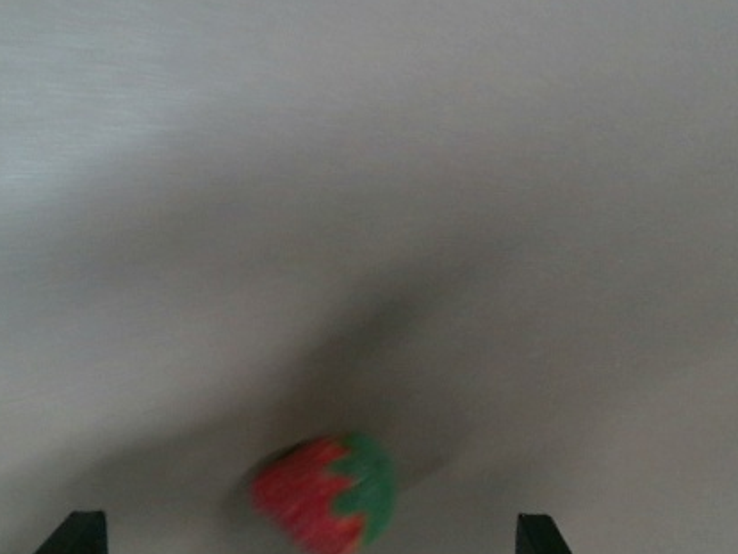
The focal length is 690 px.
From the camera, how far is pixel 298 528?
0.571 ft

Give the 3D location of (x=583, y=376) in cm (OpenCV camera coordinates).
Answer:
(6.5, 3.0, 21.1)

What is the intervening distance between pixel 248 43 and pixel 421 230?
6.7 centimetres

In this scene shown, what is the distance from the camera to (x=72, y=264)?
0.17 m

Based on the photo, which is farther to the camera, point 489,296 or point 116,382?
point 489,296

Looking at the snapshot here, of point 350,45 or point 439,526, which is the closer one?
point 350,45

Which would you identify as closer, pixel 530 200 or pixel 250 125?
pixel 250 125

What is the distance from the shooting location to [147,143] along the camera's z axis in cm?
17.1

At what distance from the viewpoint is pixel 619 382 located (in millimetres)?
214

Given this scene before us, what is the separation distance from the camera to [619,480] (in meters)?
0.22

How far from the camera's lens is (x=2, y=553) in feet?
0.58

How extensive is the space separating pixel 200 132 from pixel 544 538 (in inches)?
4.85

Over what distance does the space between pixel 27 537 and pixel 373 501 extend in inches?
3.56

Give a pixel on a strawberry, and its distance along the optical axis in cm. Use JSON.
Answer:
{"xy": [325, 497], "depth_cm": 17.2}

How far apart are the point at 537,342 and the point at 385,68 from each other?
0.09 metres

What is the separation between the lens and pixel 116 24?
0.17m

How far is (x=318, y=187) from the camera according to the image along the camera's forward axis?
0.601 feet

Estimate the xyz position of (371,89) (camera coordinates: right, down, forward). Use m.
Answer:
(0.001, -0.050, 0.183)
